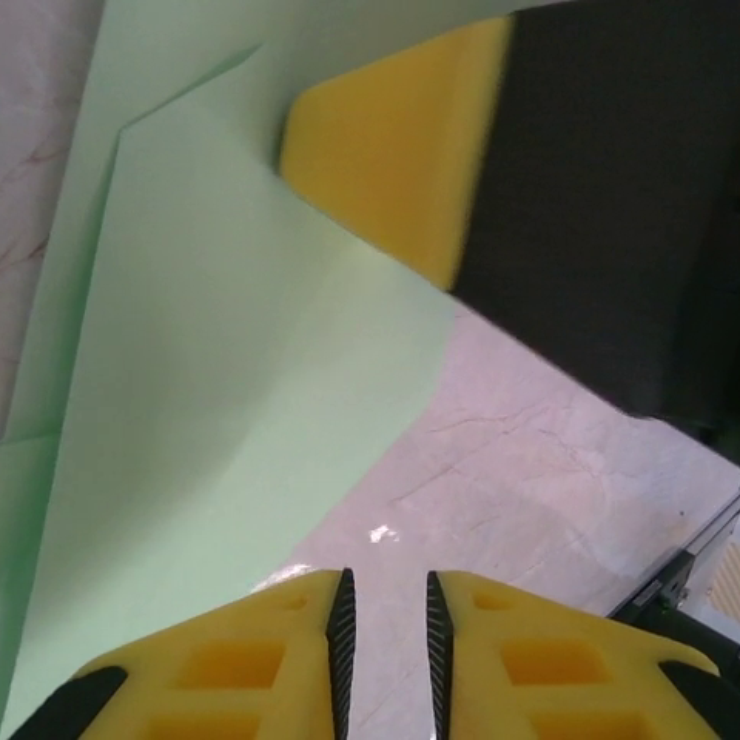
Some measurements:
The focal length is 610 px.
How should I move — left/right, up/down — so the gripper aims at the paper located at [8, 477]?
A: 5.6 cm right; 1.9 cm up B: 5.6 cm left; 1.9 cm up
B
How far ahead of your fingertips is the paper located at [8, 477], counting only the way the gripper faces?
0.5 cm.
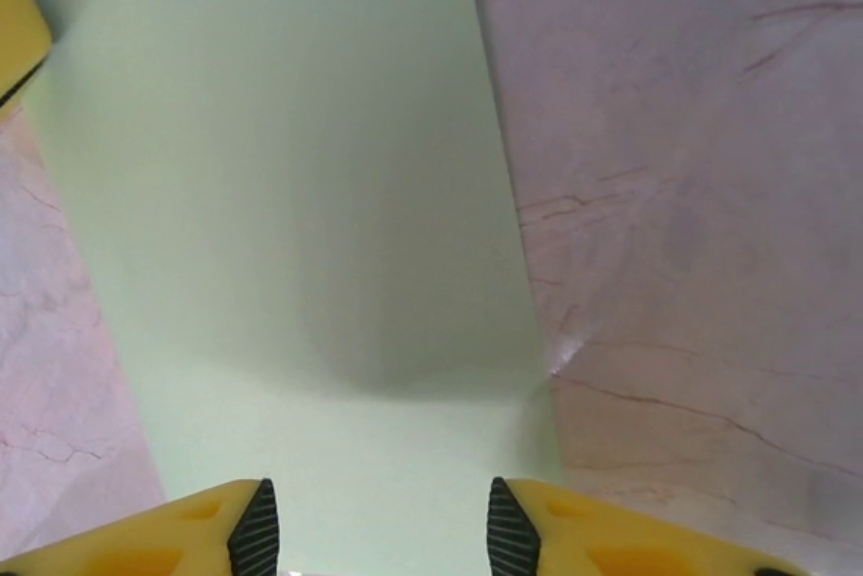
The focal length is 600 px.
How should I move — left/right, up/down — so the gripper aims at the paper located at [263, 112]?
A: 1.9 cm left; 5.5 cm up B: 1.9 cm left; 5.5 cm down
A
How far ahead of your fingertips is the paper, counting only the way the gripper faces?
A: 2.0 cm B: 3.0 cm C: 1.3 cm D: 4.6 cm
B
